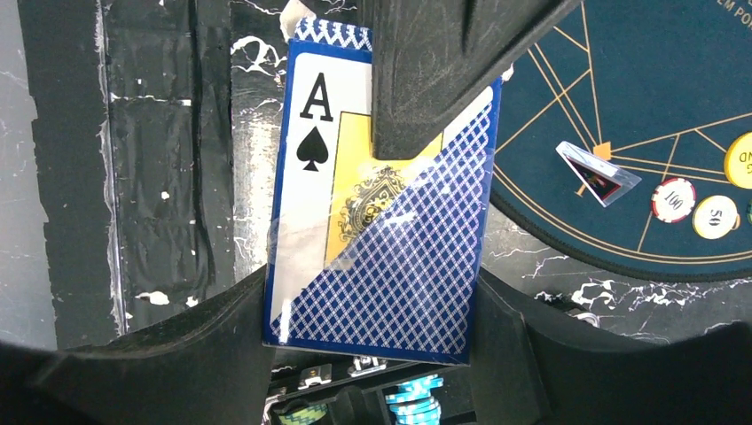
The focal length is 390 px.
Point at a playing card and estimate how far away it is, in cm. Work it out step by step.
Pixel: (379, 220)
Edge pixels: (277, 180), (487, 202)
Size in the image = sqrt((487 - 277)**2 + (202 - 180)**2) = 211 px
True size ~ 6.3 cm
Distance = focal length * true size / size in the image = 390 * 6.3 / 211 = 11.6 cm
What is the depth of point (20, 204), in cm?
30.4
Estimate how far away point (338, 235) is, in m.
0.114
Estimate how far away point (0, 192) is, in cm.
30.1
